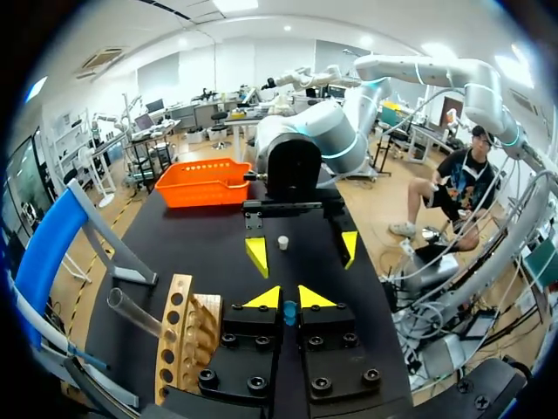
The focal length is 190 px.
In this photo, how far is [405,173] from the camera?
100.42 inches

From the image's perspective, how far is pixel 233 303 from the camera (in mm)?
308

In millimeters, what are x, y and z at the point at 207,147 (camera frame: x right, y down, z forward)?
(-1415, -1244, 2881)

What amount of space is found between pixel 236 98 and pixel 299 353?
4.330 metres

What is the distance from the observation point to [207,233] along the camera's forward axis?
434mm

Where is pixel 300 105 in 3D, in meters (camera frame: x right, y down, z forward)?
(0.297, -2.794, 3.953)

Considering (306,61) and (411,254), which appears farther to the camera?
(306,61)

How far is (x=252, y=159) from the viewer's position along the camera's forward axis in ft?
8.029

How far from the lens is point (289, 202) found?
0.242m

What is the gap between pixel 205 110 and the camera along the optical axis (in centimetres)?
305.6

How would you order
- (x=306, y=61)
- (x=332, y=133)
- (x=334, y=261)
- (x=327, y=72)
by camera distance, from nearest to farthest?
1. (x=332, y=133)
2. (x=334, y=261)
3. (x=327, y=72)
4. (x=306, y=61)

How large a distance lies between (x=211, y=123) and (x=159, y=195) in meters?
3.515

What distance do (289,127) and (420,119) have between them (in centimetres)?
478.4

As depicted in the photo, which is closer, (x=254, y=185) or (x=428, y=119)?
(x=254, y=185)

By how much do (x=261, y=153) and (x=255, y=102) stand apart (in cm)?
230.9

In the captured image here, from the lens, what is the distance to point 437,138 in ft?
7.051

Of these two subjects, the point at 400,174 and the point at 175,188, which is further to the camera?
the point at 400,174

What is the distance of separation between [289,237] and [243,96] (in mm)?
3937

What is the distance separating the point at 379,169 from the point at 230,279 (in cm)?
269.0

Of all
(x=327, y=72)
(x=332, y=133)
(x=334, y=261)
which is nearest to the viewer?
(x=332, y=133)

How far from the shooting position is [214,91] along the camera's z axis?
12.392 feet

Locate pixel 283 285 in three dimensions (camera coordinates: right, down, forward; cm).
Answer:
(-0.9, 12.9, 34.6)

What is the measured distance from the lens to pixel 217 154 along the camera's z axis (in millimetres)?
2666
